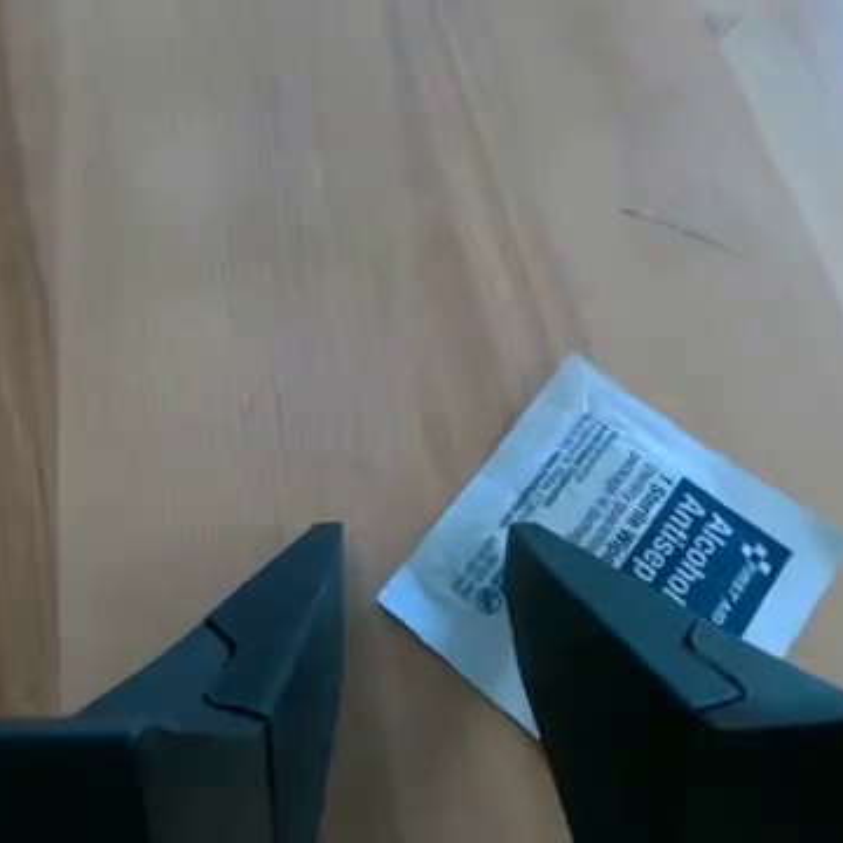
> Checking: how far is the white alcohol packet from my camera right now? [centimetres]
11.6 centimetres.
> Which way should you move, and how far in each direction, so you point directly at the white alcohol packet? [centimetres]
Right: 2.5 centimetres and up: 0.8 centimetres.
